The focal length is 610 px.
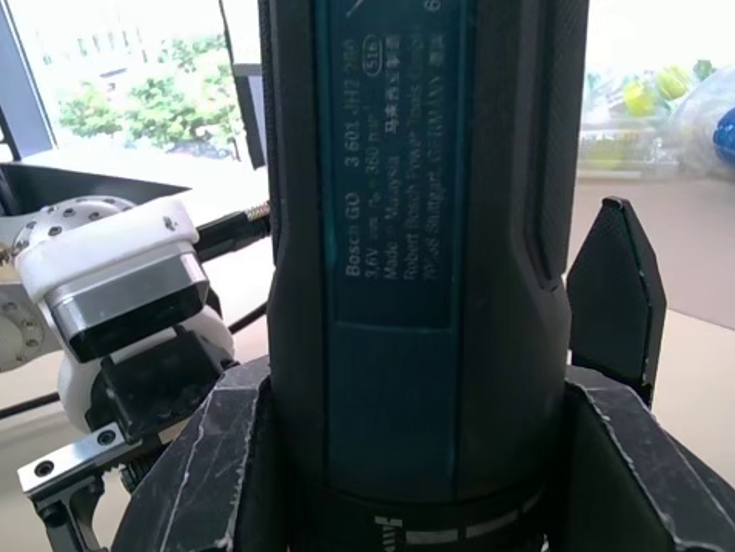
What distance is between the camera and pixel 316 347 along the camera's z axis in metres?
0.067

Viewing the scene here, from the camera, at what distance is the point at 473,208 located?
0.061 meters

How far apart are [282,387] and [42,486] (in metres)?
0.125

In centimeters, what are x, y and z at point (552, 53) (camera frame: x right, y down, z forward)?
(1.9, -2.2, 6.2)

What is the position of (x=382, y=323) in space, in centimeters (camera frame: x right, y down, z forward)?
(0.2, 0.5, 6.4)

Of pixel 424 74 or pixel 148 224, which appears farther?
pixel 148 224

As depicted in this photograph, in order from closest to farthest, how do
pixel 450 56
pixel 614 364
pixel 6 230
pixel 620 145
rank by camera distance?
pixel 450 56 → pixel 614 364 → pixel 6 230 → pixel 620 145

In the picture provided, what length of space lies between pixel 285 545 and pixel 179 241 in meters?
0.110

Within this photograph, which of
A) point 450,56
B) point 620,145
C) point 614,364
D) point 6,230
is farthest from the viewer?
point 620,145

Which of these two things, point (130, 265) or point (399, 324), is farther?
point (130, 265)

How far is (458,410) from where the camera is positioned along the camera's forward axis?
65mm

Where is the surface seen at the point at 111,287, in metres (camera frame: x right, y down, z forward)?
(-0.068, 0.003, 0.159)

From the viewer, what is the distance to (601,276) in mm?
159

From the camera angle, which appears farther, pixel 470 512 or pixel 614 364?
pixel 614 364

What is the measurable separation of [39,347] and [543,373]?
0.247 m

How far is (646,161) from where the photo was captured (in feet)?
1.753

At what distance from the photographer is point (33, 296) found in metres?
0.163

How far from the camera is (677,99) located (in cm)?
53.7

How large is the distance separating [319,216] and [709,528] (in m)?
0.049

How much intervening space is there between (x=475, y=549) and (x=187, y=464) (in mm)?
36

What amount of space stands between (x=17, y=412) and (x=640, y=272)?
32.6 centimetres

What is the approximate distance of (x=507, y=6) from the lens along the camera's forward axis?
59 mm

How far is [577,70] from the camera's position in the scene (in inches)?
2.54
